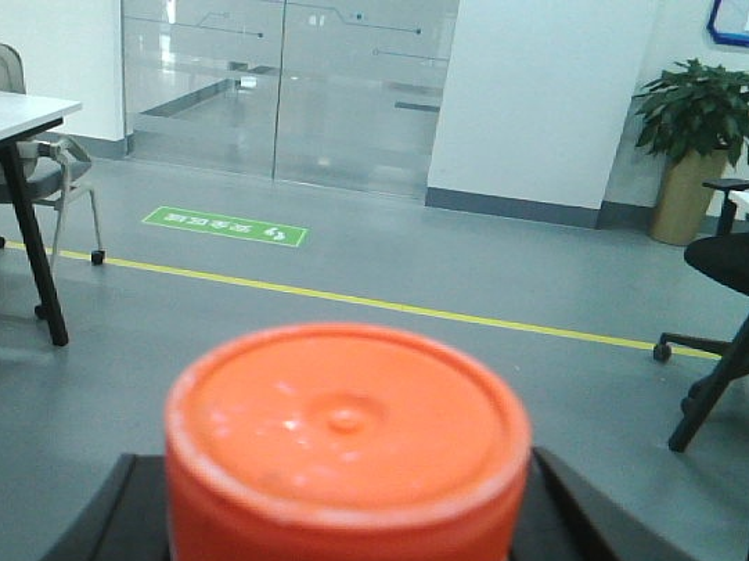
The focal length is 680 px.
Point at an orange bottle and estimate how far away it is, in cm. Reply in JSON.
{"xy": [346, 457], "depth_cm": 7.7}
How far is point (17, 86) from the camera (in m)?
1.966
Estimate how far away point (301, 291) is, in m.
2.711
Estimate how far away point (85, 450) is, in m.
1.718
